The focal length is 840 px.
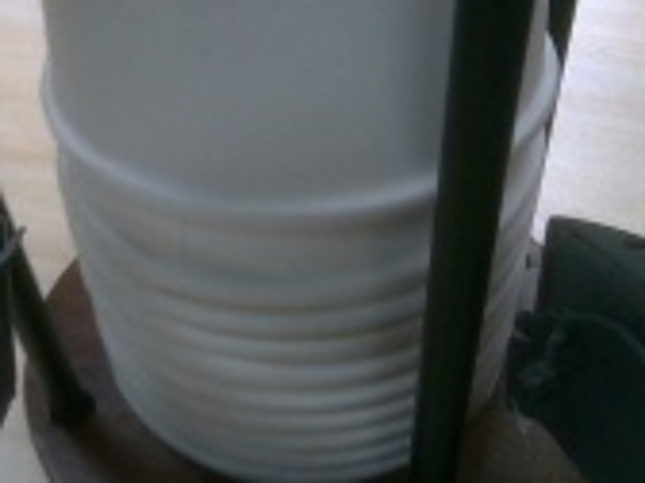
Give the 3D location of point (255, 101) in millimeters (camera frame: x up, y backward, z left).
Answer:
(16, -93, 8)

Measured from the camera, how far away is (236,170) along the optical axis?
0.10m

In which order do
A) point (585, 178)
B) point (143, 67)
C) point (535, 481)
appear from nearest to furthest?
point (143, 67) < point (535, 481) < point (585, 178)

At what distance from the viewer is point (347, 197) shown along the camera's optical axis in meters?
0.10

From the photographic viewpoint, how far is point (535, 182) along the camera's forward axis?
0.11m

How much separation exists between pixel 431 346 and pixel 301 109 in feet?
0.10

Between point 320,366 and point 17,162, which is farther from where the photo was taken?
point 17,162

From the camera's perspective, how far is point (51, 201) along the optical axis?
0.700 ft

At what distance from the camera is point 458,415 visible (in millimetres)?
101

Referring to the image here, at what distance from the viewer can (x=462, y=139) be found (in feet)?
0.27

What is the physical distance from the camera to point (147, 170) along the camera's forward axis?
4.05 inches

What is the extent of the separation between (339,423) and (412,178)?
44 millimetres

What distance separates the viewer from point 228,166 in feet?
0.33

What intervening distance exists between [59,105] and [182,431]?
5.9 cm

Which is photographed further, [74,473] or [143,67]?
[74,473]

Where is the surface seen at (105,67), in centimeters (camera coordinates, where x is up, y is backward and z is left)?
(2.1, -9.7, 2.6)

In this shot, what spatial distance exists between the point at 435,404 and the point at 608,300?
0.03m
